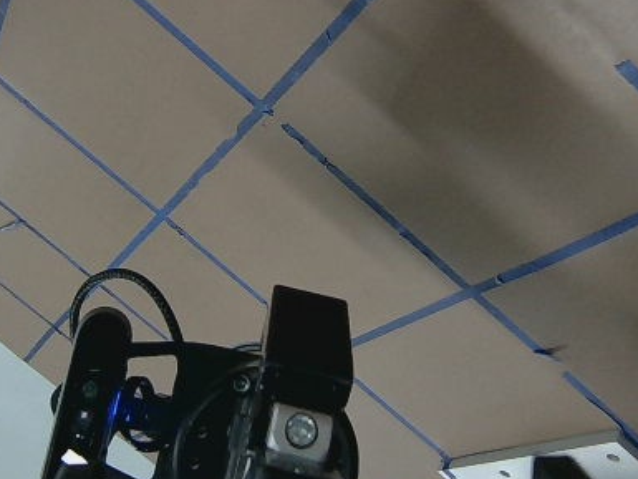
Q1. Range to the spot at pixel (10, 118)? A rough figure will do.
A1. 32 inches.

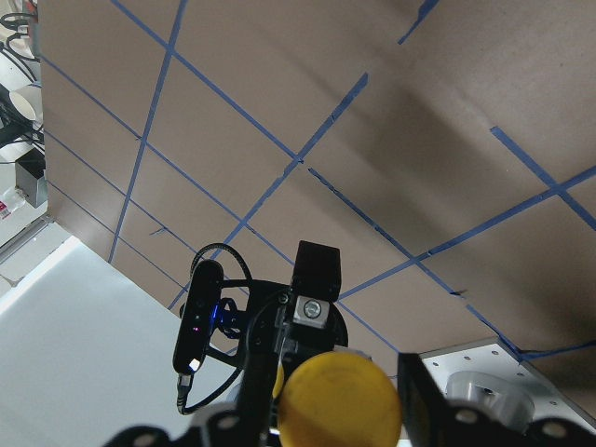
Q2. Range to the spot at pixel (328, 39)? A rough figure will do.
A2. 19 inches.

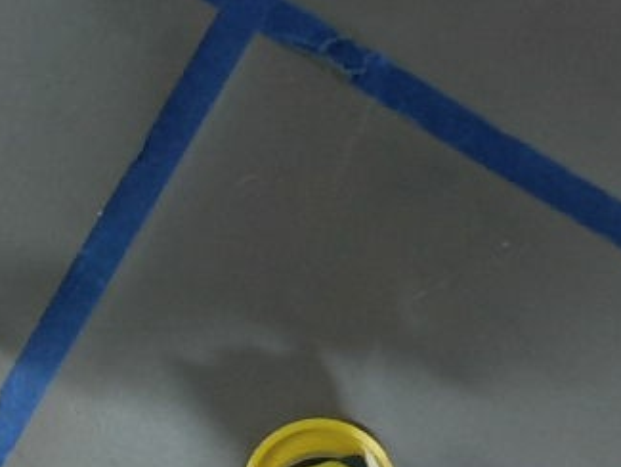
Q3. Range to the spot at pixel (128, 358)? A rough figure will do.
A3. 8 inches.

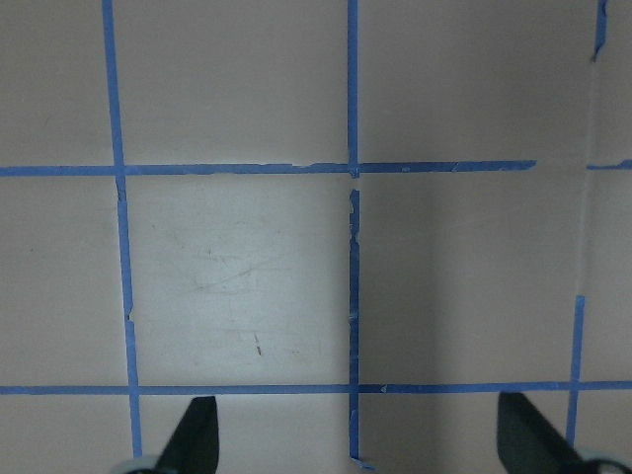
Q4. Range to the spot at pixel (69, 241)? A rough figure will do.
A4. 19 inches.

